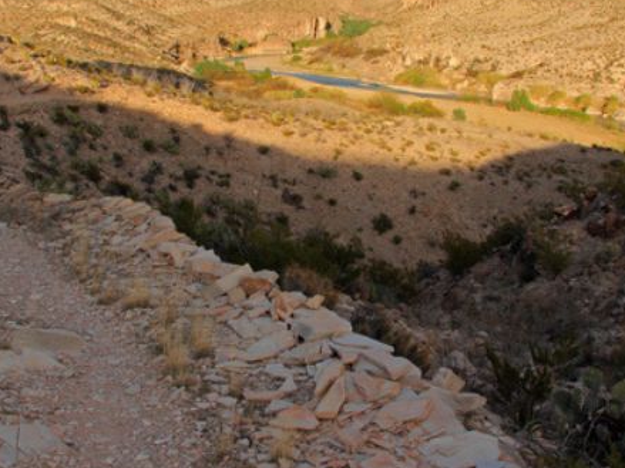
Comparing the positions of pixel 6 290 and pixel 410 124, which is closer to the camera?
pixel 6 290

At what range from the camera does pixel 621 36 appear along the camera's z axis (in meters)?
67.2

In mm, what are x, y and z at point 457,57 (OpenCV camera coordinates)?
(15746, -19172, 75756)

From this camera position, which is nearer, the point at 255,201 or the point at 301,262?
the point at 301,262

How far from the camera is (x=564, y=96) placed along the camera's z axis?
201 ft

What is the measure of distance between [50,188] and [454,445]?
447 inches

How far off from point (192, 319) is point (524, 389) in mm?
3130

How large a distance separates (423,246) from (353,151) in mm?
8126

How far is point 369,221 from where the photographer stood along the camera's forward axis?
2461cm

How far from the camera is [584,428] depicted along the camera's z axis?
225 inches

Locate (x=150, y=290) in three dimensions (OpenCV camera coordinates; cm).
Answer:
(-175, 61, 769)

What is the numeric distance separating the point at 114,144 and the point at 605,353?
18.4 m

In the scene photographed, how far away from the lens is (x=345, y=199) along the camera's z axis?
25634mm

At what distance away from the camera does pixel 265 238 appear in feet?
44.3

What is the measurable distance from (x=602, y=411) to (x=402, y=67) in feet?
249

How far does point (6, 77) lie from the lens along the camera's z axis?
24867 mm

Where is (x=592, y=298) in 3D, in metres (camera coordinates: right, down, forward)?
(4.24, 0.96, 10.86)

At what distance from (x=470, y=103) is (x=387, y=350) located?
181 feet

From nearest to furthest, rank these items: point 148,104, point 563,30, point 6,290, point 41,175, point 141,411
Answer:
point 141,411
point 6,290
point 41,175
point 148,104
point 563,30

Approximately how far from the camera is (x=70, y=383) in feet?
18.8

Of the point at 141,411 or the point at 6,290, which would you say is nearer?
the point at 141,411

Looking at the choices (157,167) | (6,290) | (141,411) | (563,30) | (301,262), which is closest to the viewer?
(141,411)

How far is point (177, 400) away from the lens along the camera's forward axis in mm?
5511
